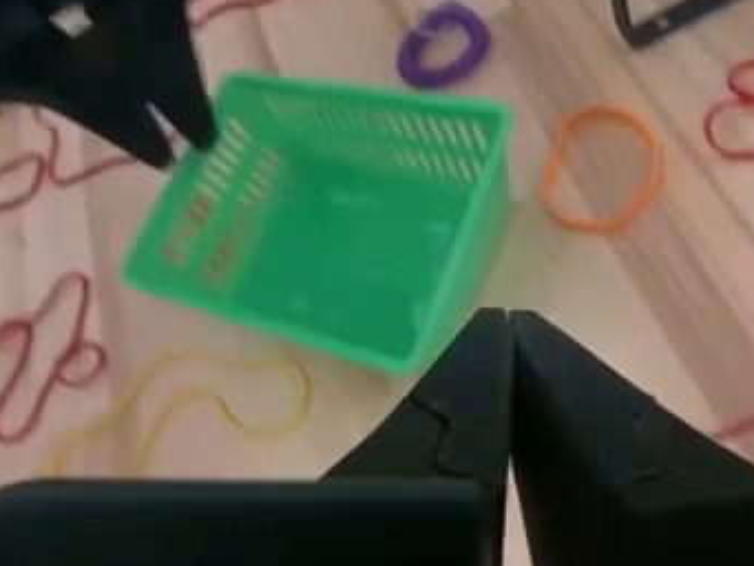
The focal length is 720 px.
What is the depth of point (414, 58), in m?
0.39
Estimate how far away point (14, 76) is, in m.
0.29
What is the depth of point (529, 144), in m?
0.34
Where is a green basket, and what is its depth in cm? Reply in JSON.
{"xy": [326, 224], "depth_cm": 35.8}
